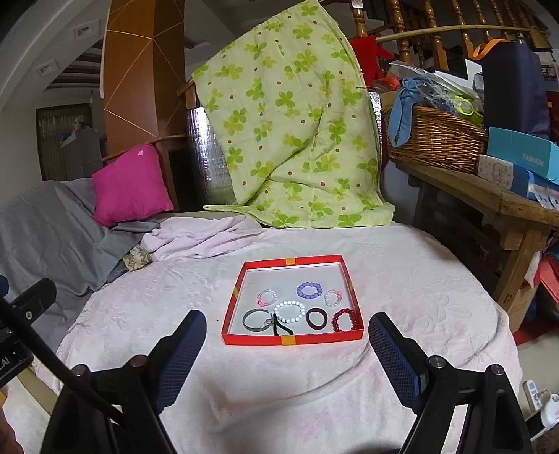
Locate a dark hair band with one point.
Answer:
[316,318]

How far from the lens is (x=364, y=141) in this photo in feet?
3.350

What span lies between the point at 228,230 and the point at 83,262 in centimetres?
58.2

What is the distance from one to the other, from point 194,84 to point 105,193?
2.442 feet

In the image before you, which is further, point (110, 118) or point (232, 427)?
point (110, 118)

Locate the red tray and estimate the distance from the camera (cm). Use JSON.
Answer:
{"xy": [292, 341], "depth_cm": 38.0}

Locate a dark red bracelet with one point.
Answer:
(344, 320)

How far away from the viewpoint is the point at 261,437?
0.752 ft

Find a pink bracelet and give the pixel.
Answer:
(267, 297)

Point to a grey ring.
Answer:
[256, 320]

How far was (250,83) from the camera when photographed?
1.009 m

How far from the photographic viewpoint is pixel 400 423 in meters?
0.213

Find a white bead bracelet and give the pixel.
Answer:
(289, 310)

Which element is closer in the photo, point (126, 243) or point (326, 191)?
point (126, 243)

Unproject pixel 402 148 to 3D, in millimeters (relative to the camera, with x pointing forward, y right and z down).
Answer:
(769, 462, -307)

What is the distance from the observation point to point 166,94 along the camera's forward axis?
995 millimetres

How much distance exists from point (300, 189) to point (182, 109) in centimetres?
83.3

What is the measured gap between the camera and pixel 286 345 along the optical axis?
0.386 metres

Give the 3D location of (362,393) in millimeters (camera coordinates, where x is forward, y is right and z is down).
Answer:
(274, 126, 251)

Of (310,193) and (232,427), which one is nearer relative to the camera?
(232,427)

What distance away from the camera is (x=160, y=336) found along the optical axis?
1.392 ft

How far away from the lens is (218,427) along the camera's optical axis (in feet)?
0.798

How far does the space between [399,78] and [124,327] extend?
3.853ft
